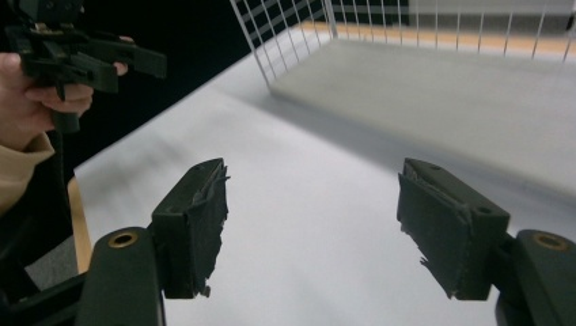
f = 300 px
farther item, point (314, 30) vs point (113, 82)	point (314, 30)
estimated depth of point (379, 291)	20.8 centimeters
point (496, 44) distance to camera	33.2 centimeters
